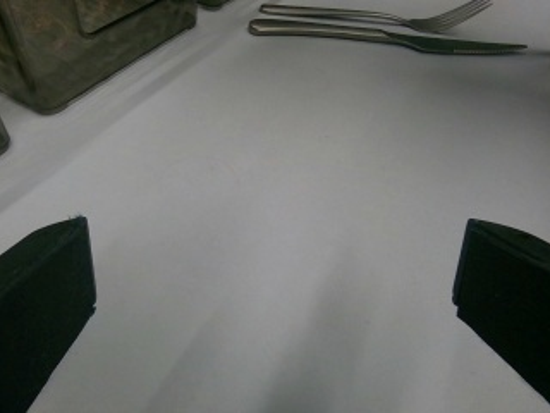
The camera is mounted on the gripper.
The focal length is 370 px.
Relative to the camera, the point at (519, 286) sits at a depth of 7 centimeters.
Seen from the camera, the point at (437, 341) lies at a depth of 15 centimeters.
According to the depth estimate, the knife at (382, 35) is 30 centimeters from the camera.
